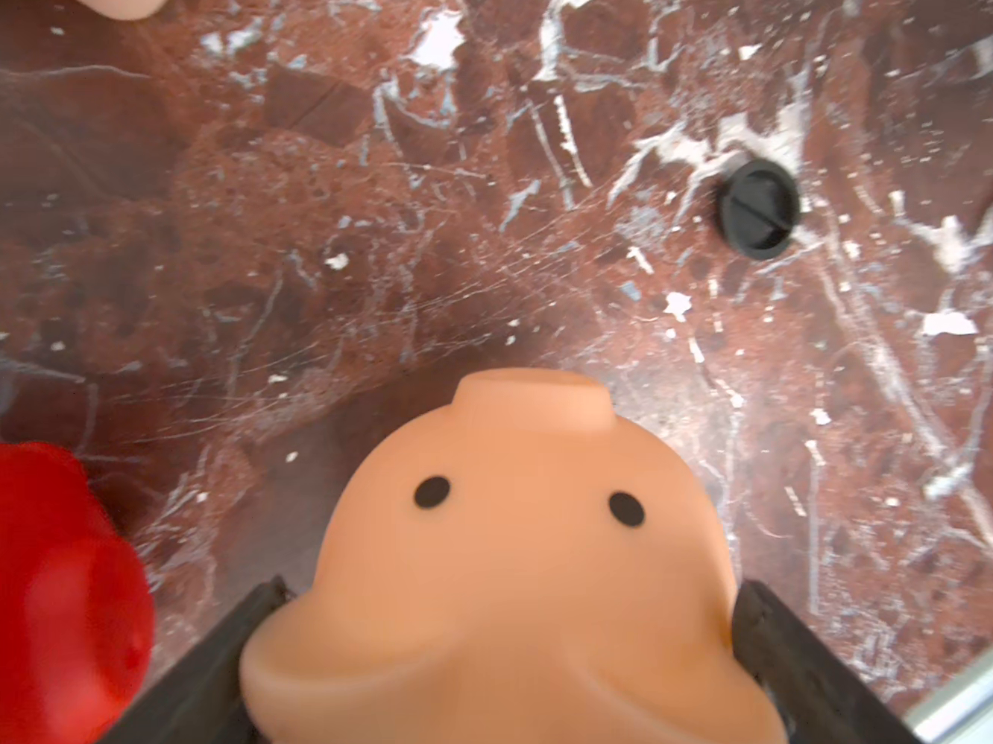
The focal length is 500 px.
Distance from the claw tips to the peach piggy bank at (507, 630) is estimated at 1.6 cm.
